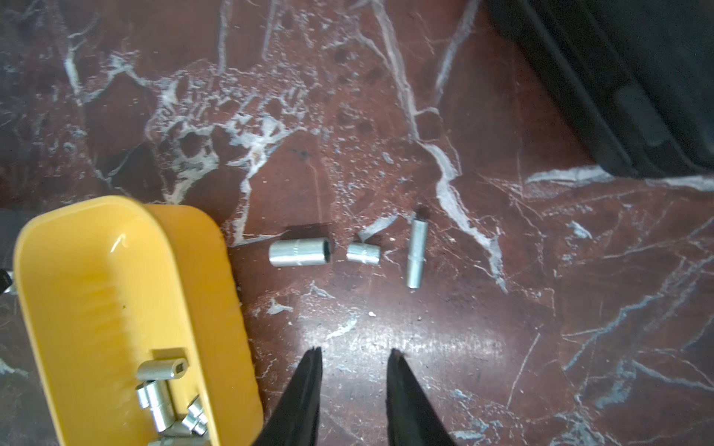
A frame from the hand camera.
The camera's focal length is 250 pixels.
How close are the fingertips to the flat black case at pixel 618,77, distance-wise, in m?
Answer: 0.161 m
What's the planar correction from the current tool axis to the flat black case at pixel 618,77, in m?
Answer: 0.117 m right / 0.091 m up
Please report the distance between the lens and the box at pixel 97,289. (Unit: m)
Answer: 0.245 m
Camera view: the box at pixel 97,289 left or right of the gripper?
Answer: Left
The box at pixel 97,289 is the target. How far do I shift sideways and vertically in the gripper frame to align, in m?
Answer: 0.250 m left / 0.079 m down
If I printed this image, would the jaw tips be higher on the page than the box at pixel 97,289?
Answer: No
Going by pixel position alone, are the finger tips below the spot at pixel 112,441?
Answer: No
